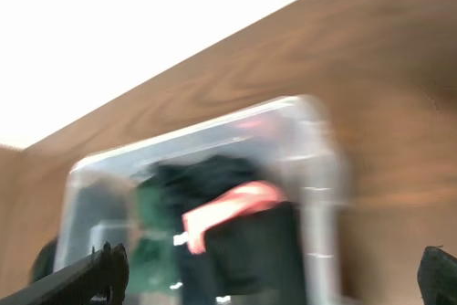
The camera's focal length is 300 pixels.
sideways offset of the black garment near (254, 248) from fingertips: left by 1.9 centimeters
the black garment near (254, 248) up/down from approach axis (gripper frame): down by 12.6 centimeters
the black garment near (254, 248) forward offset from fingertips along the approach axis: 15.4 centimeters
